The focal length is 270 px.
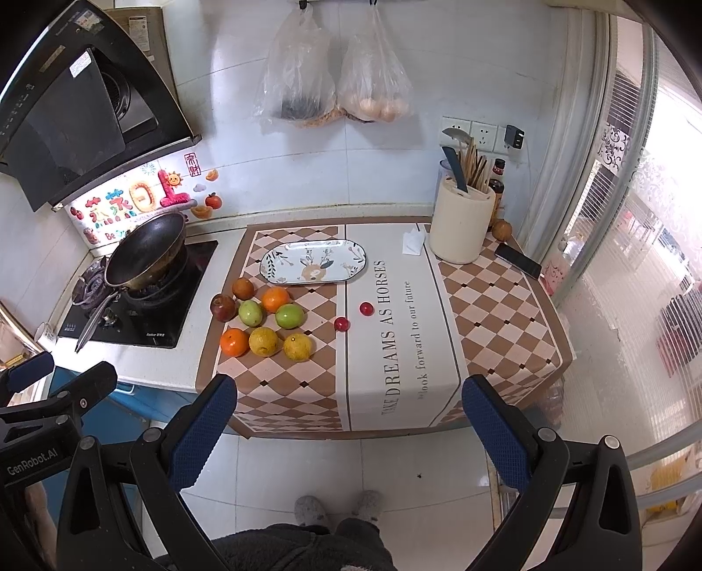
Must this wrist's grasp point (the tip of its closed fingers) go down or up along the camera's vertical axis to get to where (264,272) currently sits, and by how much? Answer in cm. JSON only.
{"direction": "up", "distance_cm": 10.6}

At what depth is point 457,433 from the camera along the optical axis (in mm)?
1138

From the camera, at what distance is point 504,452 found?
0.07 metres

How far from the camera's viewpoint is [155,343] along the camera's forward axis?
0.58 metres

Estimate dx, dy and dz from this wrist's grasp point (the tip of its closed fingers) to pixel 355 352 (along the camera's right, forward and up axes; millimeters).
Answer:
(12, 431, -76)

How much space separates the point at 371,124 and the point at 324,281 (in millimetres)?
451

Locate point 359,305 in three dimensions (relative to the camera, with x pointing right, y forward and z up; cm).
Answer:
(2.5, 63.9, -1.5)

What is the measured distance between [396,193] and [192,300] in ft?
2.28

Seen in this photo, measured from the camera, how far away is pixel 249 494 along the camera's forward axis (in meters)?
0.96

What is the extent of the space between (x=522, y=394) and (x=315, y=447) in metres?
0.93

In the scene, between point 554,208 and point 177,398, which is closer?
point 177,398

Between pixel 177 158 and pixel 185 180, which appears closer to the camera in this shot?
pixel 177 158

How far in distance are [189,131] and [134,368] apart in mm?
637

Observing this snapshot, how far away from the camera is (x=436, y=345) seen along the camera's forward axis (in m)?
0.56

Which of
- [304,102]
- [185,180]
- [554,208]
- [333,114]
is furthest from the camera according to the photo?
[185,180]

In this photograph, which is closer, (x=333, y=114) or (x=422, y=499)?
(x=333, y=114)

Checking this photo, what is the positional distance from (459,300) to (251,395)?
1.741 feet

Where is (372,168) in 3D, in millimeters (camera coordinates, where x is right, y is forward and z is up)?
(68, 740, 384)

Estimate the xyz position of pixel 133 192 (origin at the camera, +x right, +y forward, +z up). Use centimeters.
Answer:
(-78.7, 69.6, 38.7)

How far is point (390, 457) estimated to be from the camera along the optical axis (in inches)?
42.64

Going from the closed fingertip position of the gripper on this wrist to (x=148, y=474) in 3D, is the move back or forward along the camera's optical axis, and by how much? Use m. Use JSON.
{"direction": "back", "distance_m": 0.083}

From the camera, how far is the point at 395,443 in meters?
1.13

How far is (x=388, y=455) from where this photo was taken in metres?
1.09

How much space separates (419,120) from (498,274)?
0.49 meters

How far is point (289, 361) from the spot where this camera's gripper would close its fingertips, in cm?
45.1

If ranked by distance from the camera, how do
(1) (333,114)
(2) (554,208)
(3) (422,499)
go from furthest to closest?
(3) (422,499) → (2) (554,208) → (1) (333,114)

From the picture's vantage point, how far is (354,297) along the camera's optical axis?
2.152 feet
